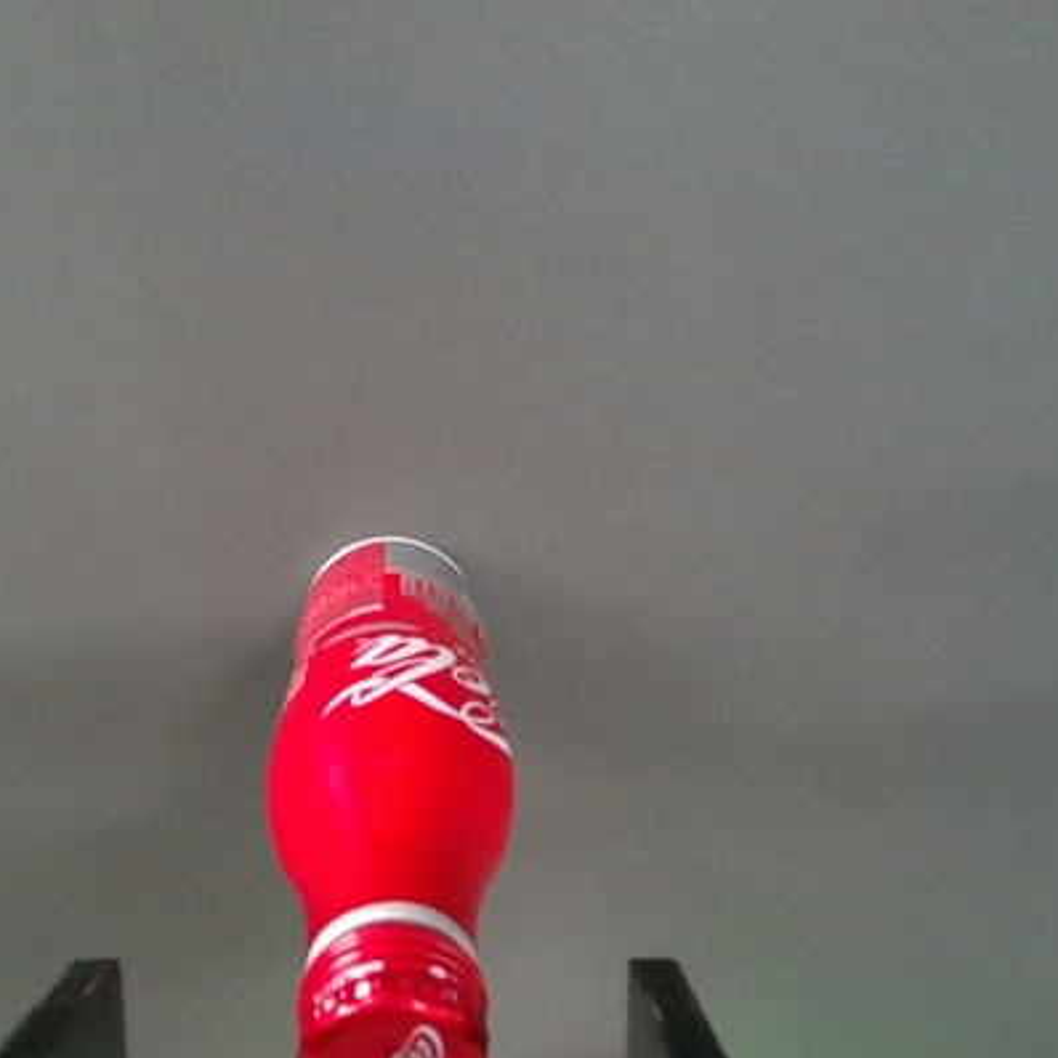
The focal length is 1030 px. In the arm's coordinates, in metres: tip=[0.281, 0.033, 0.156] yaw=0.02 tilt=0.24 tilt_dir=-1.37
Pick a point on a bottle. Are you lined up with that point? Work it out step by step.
Bottle: pixel (394, 769)
Where the gripper would land: (362, 991)
Offset right in the image: about 0.006 m
Offset up in the image: about 0.019 m
Image right, in the arm's axes = (cos(yaw), sin(yaw)) = (cos(0.02), sin(0.02)) = (1.000, 0.020)
Image up, in the arm's axes = (-sin(yaw), cos(yaw)) = (-0.020, 1.000)
Move = offset right * image right + offset up * image up = 0.006 * (1.000, 0.020) + 0.019 * (-0.020, 1.000) = (0.006, 0.019) m
Goal = tip + move = (0.281, 0.033) + (0.006, 0.019) = (0.287, 0.052) m
Distance to move = sqrt(0.006^2 + 0.019^2) = 0.01992 m
Lined up (within 0.02 m)? 0.01992 < 0.02, so yes
